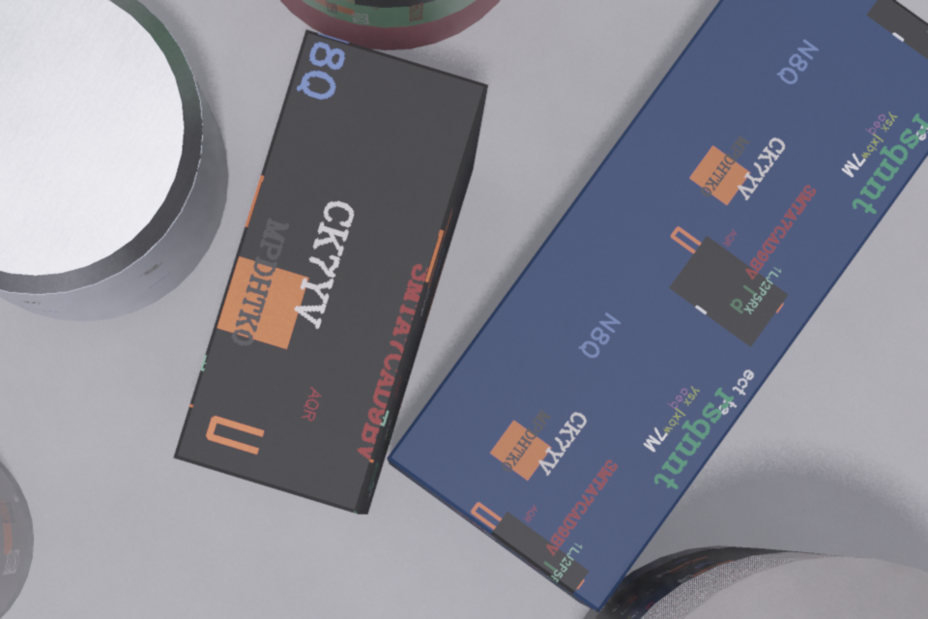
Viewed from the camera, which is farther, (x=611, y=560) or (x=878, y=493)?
(x=878, y=493)

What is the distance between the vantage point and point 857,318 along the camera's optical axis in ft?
2.734

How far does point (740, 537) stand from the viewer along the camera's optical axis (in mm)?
829

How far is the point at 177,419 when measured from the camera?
2.719ft

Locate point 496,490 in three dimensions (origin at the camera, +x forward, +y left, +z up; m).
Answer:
(0.739, -0.007, -0.042)

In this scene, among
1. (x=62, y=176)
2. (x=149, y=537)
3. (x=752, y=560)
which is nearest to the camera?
(x=752, y=560)

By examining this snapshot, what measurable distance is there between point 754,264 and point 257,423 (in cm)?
14.0

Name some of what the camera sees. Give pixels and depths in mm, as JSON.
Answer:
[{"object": "box", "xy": [334, 274], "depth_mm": 665}]

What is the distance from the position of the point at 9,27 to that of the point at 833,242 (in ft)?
0.637

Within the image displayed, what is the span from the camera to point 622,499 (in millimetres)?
740

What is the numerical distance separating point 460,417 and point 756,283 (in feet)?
0.245

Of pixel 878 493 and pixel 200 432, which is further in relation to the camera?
pixel 878 493

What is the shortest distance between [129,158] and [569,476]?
124 mm

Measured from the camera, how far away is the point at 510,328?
2.433 feet

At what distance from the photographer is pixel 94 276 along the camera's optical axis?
723 mm

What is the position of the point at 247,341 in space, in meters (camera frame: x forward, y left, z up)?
(0.664, 0.044, -0.007)

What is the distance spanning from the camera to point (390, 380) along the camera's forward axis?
2.178 ft

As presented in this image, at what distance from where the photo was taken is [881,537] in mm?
830
